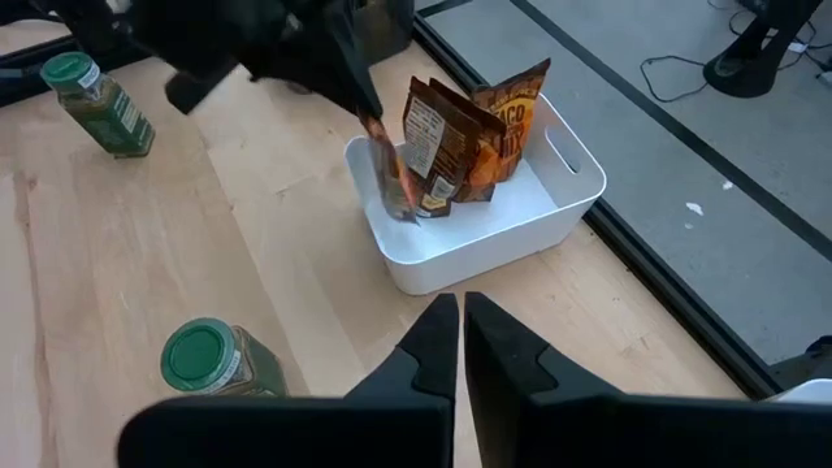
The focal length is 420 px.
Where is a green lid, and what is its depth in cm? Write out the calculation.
Location: (198, 352)
Opposite edges: (163, 354), (233, 354)
Size in the image = 233 - 163 = 70 px
True size ~ 4.2 cm
Depth = focal length * true size / size in the image = 420 * 4.2 / 70 = 25.2 cm
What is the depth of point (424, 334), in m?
0.079
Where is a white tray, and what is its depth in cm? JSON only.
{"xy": [437, 267], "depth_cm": 34.1}
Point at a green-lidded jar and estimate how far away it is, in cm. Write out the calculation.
Location: (94, 98)
Opposite edges: (80, 124), (118, 85)
Size in the image = sqrt((118 - 80)**2 + (124 - 85)**2) = 54 px
True size ~ 5.5 cm
Depth = focal length * true size / size in the image = 420 * 5.5 / 54 = 42.8 cm
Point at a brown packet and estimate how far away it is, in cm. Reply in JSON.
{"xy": [440, 130], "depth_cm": 35.3}
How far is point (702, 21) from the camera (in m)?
1.953
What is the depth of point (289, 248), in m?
0.412
